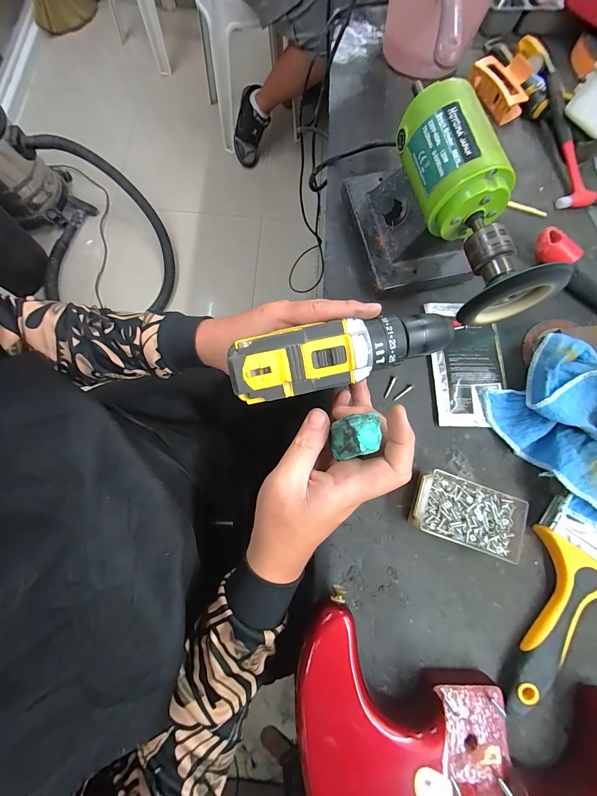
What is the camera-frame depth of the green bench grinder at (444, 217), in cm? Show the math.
Edges: (413, 87), (534, 306)
Actual span parallel to the image plane ≈ 24.3 cm
Apparent span = √((534 − 413)² + (306 − 87)²) = 250 px
Focal length ≈ 310 px
Distance = focal length × actual span / apparent span = 310 × 24.3 / 250 = 30.1 cm
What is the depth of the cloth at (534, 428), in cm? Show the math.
Edges: (575, 338), (575, 515)
Actual span parallel to the image plane ≈ 17.3 cm
Apparent span = 515 − 338 = 177 px
Distance = focal length × actual span / apparent span = 310 × 17.3 / 177 = 30.3 cm
